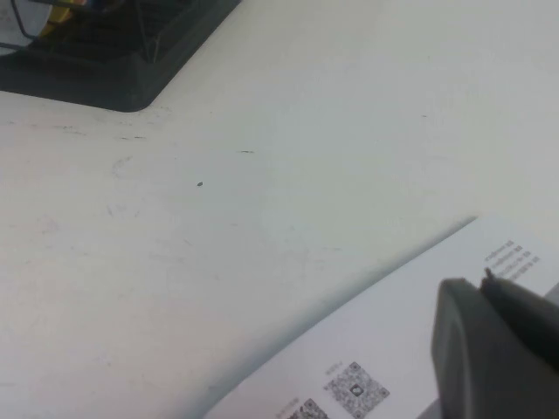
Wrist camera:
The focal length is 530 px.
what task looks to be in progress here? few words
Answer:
Possibly handling a printed white sheet
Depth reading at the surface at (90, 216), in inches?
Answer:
12.9 in.
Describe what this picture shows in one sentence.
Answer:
A scuffed pale surface with a dark container at the top left, a white item printed with QR-style codes at the lower right, and a dark gripper part at the right edge.
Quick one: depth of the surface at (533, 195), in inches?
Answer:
13.7 in.
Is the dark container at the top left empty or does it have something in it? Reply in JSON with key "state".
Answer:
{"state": "has something in it"}
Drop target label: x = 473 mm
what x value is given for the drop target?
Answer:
The drop target's x value is 473 mm.
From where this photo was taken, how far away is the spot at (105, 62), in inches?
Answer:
15.9 in.
